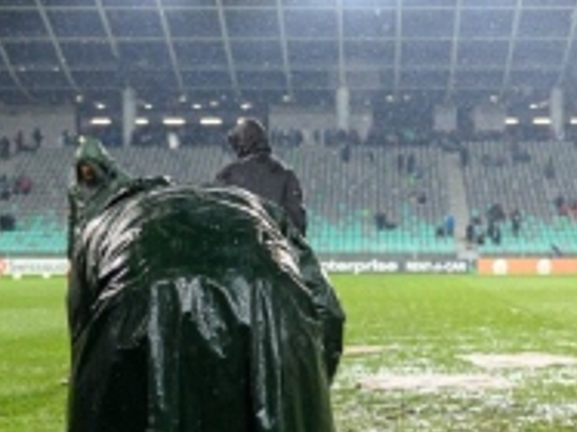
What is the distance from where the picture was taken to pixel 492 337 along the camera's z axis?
15.7 meters

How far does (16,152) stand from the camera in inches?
2352

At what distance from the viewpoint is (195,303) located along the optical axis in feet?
9.51

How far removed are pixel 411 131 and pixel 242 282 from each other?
59.8m

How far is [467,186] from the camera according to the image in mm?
54472

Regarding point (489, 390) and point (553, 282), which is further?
point (553, 282)

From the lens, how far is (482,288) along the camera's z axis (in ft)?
102

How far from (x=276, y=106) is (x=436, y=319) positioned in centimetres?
4312

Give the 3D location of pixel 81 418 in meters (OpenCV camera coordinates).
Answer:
(-0.48, 0.47, 2.92)

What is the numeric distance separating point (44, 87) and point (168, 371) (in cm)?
5784

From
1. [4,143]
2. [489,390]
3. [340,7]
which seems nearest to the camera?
[489,390]

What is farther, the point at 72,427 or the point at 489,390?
the point at 489,390

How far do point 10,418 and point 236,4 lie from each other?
140 ft

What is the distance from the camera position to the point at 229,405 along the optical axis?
2894 mm

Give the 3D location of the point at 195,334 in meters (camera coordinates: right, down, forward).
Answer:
(-0.21, 0.28, 2.88)

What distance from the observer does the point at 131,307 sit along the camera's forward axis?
115 inches

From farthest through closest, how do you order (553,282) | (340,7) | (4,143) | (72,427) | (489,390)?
(4,143) > (340,7) > (553,282) > (489,390) > (72,427)

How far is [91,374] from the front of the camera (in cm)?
292

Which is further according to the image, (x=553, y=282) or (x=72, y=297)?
(x=553, y=282)

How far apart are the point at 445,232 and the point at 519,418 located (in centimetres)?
4178

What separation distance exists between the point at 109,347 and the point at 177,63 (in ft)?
174

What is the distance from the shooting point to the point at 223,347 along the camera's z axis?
2889 mm

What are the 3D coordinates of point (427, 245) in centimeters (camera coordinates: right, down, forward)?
(551, 118, 4917)
